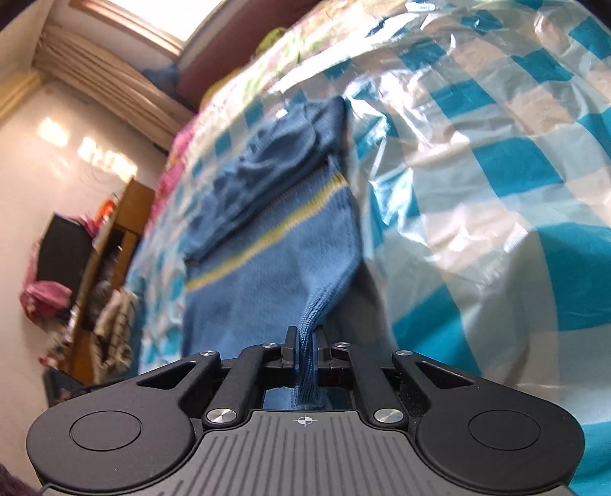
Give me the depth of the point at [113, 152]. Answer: Depth: 191.1 cm.
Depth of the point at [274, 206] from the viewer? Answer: The point at [274, 206] sits about 35.0 cm away.
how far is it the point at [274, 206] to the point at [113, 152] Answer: 243.5 cm
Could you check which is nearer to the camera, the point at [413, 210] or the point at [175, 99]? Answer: Going with the point at [413, 210].
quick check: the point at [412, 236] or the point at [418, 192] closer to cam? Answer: The point at [412, 236], it seems.
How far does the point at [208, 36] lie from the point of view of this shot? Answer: Maybe 163.2 cm.
